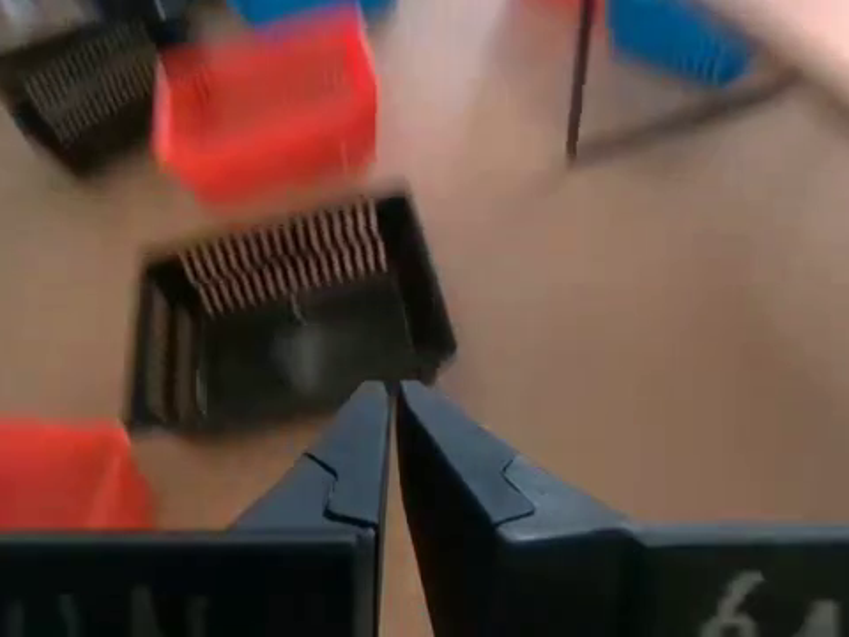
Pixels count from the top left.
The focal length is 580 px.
**Question:** To set a cup down right next to the orange basket at 253,94, which side of the image should it go on, left or right?
**Answer:** left

**Question:** If x were measured rightward from the left edge, which of the blue basket at 665,34 and the image centre would have the higher x, the object or the centre?
**Answer:** the object

